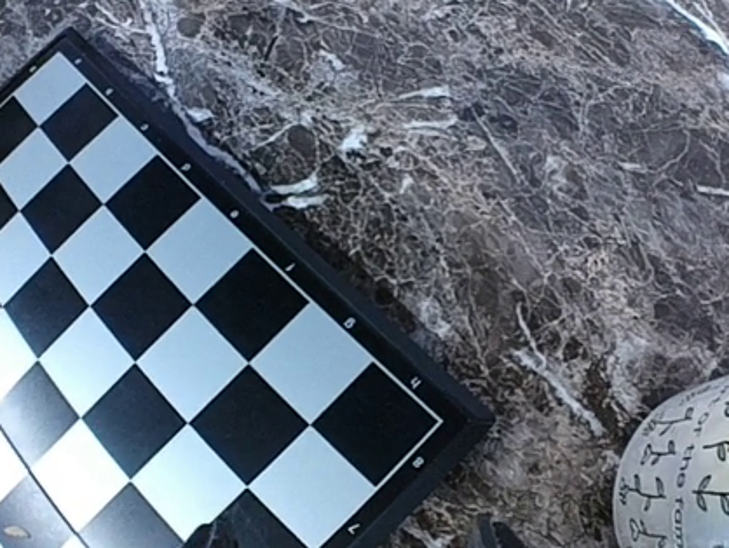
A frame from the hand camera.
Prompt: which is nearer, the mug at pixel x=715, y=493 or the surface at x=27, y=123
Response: mug at pixel x=715, y=493

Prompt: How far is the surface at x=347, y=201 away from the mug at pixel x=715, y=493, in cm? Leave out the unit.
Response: 17.7

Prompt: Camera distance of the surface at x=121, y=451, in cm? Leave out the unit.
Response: 20.3

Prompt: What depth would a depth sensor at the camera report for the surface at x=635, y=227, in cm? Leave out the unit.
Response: 23.9

